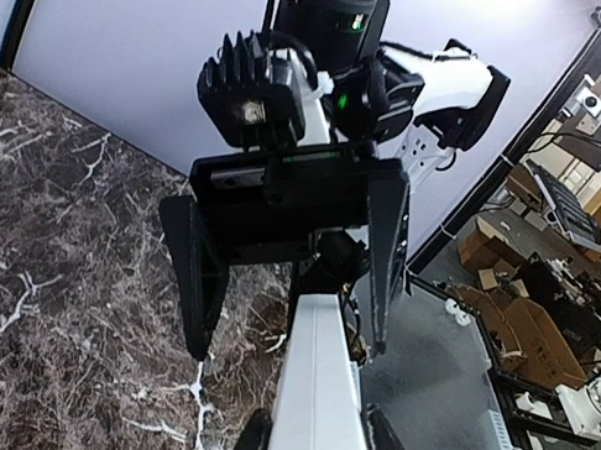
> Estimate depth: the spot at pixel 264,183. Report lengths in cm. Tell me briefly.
The distance from the camera to the spot at pixel 264,183 is 21.0 cm.
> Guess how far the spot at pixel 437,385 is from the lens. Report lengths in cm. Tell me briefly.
The depth of the spot at pixel 437,385 is 71.1 cm.
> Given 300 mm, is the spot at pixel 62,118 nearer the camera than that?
No.
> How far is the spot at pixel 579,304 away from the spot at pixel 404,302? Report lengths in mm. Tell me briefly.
Going straight from the spot at pixel 579,304 to the spot at pixel 404,302 covers 3051 mm.
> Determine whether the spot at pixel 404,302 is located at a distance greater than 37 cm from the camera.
Yes.
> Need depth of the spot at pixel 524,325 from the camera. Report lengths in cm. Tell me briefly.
Relative to the camera, the spot at pixel 524,325 sits at a depth of 203.1 cm.
